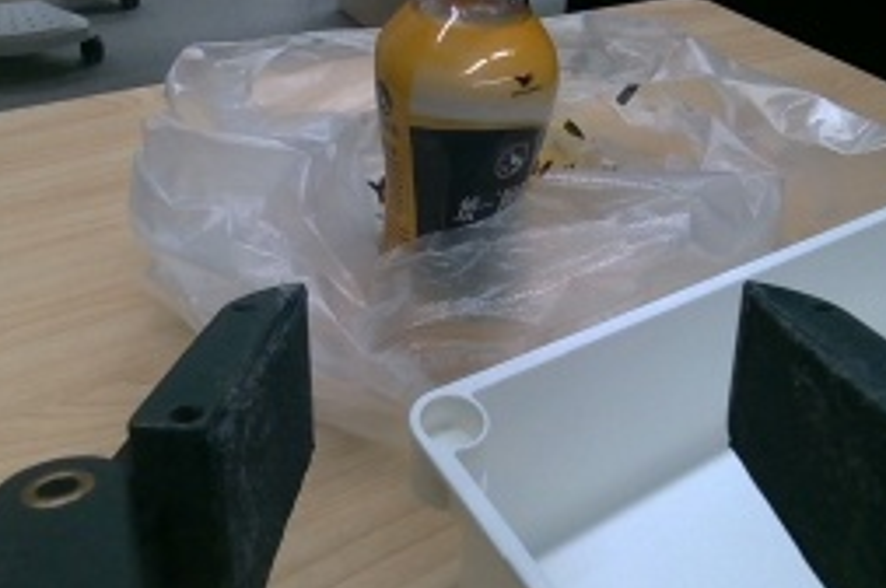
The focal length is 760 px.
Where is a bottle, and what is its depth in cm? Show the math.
Location: (464, 85)
Endpoints: (376, 71), (558, 71)
Size in the image = 558 - 376 = 182 px
Actual size ~ 5.5 cm
Distance = focal length * actual size / size in the image = 760 * 5.5 / 182 = 23.0 cm
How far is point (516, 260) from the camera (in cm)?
21.1
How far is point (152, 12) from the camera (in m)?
2.006
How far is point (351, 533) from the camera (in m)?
0.247
